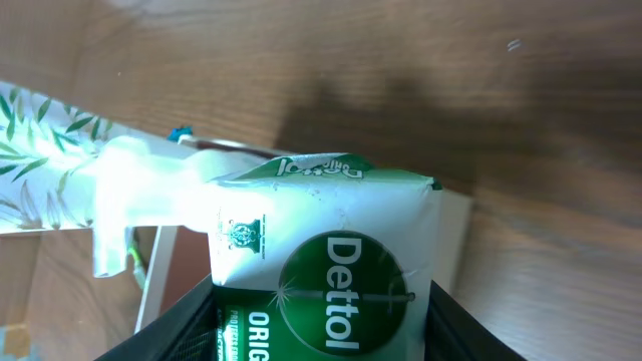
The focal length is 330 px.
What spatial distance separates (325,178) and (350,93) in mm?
211

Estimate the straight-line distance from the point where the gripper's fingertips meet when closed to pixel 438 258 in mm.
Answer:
130

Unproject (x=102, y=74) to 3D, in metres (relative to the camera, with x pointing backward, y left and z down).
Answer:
(-0.647, 0.432, -0.210)

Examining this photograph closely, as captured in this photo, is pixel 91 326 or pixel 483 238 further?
pixel 91 326

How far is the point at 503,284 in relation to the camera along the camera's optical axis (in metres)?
0.183

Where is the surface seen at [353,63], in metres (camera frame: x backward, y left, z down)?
(-0.267, -0.029, -0.095)

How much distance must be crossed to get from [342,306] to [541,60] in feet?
0.637

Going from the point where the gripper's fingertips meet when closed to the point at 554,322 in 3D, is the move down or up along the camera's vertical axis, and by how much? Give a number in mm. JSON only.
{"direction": "down", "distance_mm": 39}

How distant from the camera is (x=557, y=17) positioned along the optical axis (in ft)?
0.599

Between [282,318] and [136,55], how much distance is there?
2.021 feet

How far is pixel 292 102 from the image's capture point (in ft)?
0.999

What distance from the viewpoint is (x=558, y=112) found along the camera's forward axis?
0.177 meters

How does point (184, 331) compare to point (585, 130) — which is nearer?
point (184, 331)

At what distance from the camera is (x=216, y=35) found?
15.83 inches

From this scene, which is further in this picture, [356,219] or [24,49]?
[24,49]

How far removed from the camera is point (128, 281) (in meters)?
0.460

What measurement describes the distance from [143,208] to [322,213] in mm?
105

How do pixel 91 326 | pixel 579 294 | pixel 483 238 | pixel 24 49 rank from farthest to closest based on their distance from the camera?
pixel 24 49, pixel 91 326, pixel 483 238, pixel 579 294

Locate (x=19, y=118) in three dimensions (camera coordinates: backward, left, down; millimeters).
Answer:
(-147, 136, -28)

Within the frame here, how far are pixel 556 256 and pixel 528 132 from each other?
69 mm

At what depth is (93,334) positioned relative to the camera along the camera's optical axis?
51.3 cm

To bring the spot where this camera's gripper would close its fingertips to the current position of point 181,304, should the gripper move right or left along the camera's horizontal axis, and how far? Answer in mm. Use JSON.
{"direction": "left", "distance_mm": 29}

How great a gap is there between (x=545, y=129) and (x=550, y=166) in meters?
0.021

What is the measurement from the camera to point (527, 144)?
0.604 ft

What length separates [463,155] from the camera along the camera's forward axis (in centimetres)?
20.5

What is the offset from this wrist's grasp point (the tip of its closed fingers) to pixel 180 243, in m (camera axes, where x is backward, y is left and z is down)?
(-0.158, 0.107, 0.015)

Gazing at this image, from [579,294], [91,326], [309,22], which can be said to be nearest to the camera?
[579,294]
